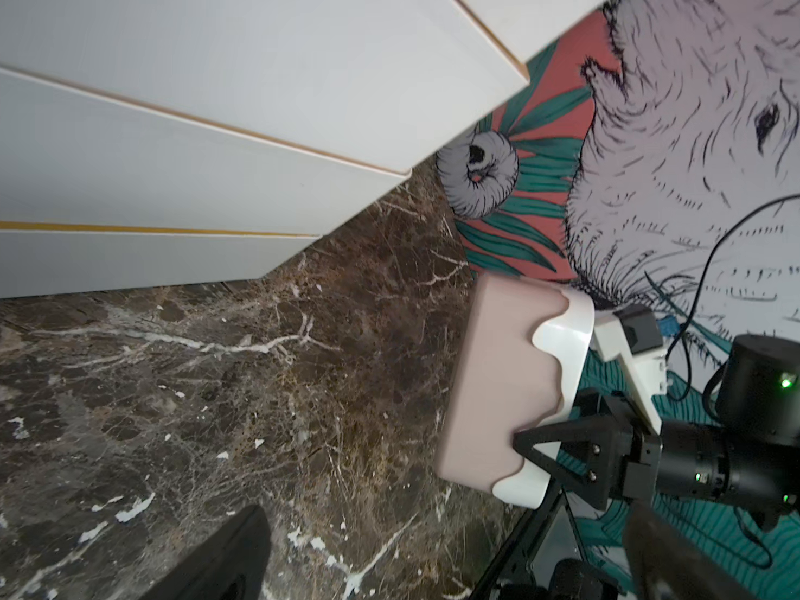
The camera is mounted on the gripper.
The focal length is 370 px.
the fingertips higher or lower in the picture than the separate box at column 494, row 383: lower
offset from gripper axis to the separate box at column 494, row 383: 4 centimeters right; 9 centimeters down
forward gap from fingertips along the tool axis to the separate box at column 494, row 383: 18 centimeters
